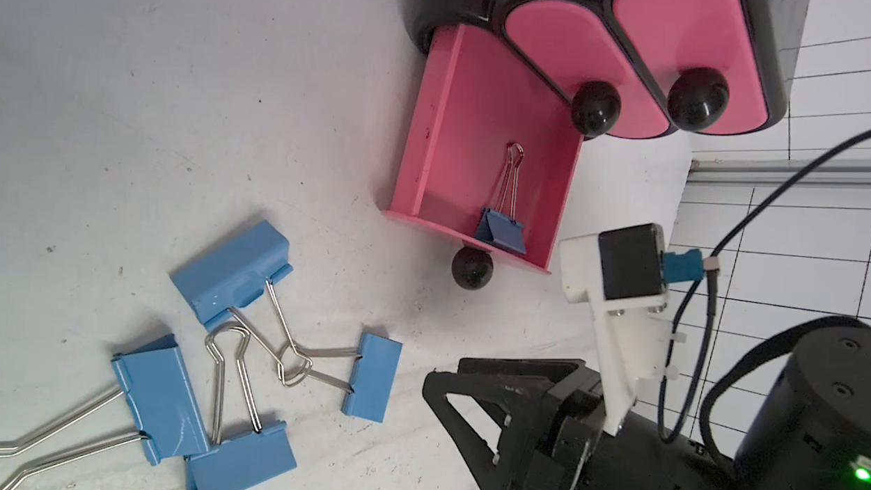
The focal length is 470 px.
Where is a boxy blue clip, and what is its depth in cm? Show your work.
Pixel: (223, 281)
Edges: (190, 304), (286, 239)
Size in pixels = √((286 − 190)² + (304 − 239)²) = 116 px
Physical size ≈ 5.2 cm
Depth = focal length × physical size ÷ size in pixels = 470 × 5.2 ÷ 116 = 21.1 cm
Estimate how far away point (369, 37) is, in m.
0.27
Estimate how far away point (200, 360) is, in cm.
23.1
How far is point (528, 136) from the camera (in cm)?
38.8
